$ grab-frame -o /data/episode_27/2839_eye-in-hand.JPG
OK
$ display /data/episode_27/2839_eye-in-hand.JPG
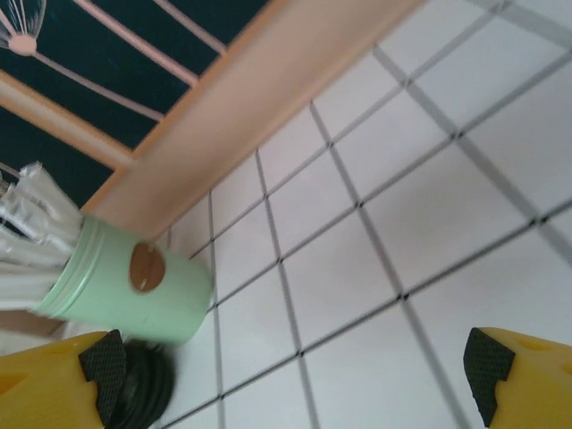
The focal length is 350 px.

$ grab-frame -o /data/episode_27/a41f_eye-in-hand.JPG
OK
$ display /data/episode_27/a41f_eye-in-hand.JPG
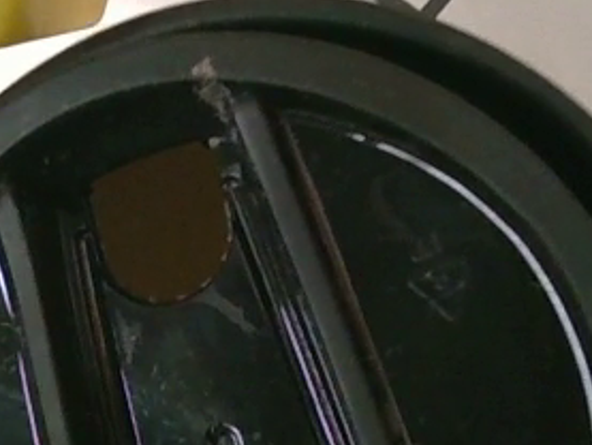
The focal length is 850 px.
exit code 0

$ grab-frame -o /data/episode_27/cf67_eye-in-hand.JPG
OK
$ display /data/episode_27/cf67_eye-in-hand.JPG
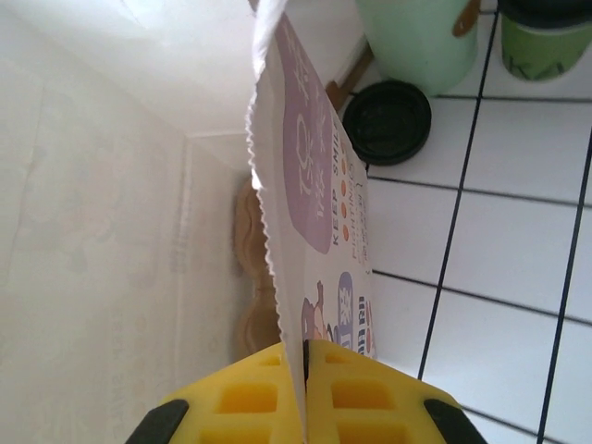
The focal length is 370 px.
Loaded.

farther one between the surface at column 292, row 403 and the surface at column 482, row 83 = surface at column 482, row 83
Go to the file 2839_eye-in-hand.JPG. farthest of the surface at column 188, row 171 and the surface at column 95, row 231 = surface at column 188, row 171
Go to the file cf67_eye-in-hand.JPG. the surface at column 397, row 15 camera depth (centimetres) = 28.9
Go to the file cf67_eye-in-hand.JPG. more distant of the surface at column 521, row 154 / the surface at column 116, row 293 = surface at column 521, row 154
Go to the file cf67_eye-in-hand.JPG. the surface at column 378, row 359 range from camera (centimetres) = 36.3
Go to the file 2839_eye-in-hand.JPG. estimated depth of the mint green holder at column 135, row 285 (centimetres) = 36.6
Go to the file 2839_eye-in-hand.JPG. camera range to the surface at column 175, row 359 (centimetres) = 40.7
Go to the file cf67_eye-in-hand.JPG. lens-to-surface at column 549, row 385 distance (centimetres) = 30.4
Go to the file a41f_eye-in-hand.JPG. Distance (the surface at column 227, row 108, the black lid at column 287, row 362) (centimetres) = 2.5
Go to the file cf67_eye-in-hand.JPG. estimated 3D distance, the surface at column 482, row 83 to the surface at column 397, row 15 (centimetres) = 14.6
